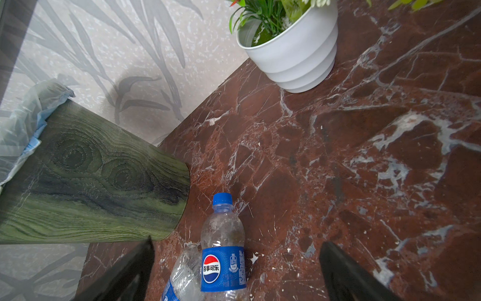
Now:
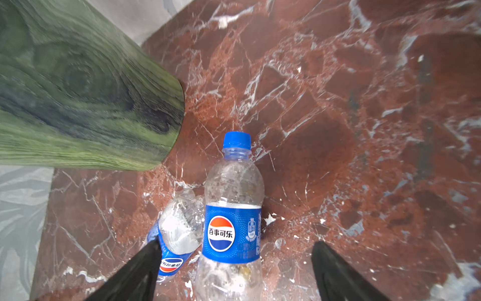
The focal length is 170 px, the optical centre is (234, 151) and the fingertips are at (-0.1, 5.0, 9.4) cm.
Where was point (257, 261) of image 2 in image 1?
[241, 290]
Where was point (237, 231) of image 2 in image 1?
[222, 264]
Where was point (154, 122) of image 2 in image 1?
[168, 197]
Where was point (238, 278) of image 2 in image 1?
out of view
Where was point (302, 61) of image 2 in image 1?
[259, 138]
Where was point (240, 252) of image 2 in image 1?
[225, 281]
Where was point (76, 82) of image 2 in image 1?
[120, 180]
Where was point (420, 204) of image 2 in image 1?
[343, 220]
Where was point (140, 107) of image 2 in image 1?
[158, 188]
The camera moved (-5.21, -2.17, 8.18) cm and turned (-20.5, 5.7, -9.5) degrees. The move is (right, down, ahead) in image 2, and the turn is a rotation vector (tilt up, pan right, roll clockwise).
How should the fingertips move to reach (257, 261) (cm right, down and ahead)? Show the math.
In image 1: (241, 290)
Lens distortion: small
Corrected for the turn = (241, 290) rotated by (20.5, -5.7, 9.5) degrees = (210, 208)
Disparity in y = 208 − 261 = -53 px
Pixels from centre = 208 − 151 = 57 px
Depth = (focal length × move down − pixels from centre × move ahead) ÷ disparity = (170 × (-2.17) − 57 × 8.18) ÷ (-53) = (-368.9 − 466.26) ÷ (-53) = -835.16 ÷ (-53) = 15.8 cm
Right of the camera ≈ 2.1 cm
Down from the camera ≈ 9.5 cm
Offset = (right, down, depth) − fingertips = (2.1, 9.5, 15.8) − (-0.1, 5.0, 9.4) = (2.2, 4.5, 6.4) cm
If I closed now, would that point be between the fingertips? no
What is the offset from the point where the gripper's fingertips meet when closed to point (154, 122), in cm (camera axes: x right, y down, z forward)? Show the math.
In image 1: (168, 197)
Lens distortion: small
Corrected for the turn = (168, 197) rotated by (20.5, -5.7, 9.5) degrees = (147, 123)
Disparity in x = 147 − 154 = -7 px, too small to triangulate
Depth ≈ 24.1 cm
Right of the camera ≈ -11.3 cm
Down from the camera ≈ -3.8 cm
Offset = (right, down, depth) − fingertips = (-11.3, -3.8, 24.1) − (-0.1, 5.0, 9.4) = (-11.2, -8.8, 14.7) cm
If I closed now, would that point be between the fingertips? no
